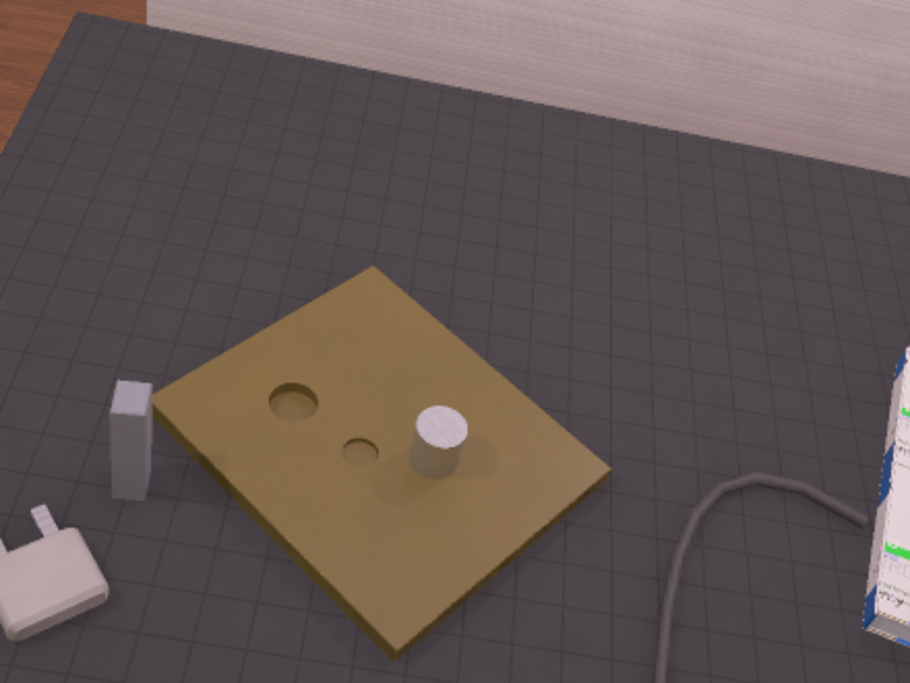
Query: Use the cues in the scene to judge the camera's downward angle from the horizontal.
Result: approx. 48 deg
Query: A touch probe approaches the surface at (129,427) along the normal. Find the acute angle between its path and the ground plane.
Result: approx. 0 deg
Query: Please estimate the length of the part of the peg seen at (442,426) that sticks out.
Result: approx. 25 mm
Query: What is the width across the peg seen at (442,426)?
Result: approx. 24 mm
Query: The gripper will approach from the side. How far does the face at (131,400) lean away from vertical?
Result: approx. 89 deg
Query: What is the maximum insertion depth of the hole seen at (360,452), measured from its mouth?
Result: approx. 3 mm
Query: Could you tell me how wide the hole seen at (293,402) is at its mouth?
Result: approx. 24 mm
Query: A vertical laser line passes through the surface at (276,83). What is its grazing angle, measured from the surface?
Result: approx. 90 deg
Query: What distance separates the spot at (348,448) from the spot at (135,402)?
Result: approx. 113 mm
